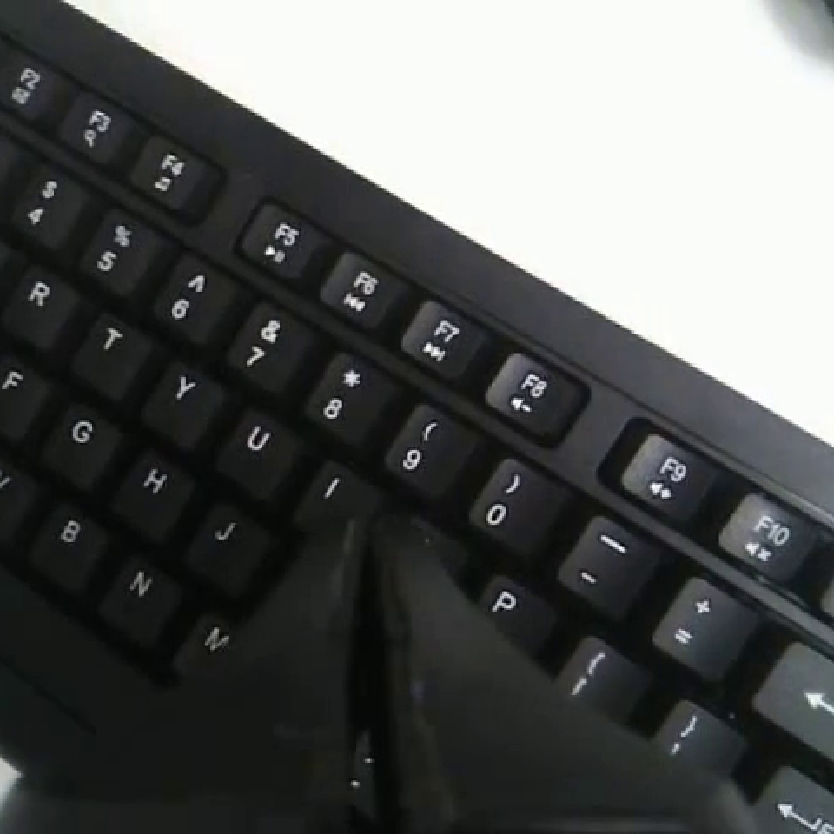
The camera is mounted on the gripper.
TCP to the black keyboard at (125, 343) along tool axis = 6.9 centimeters
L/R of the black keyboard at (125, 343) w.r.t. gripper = left
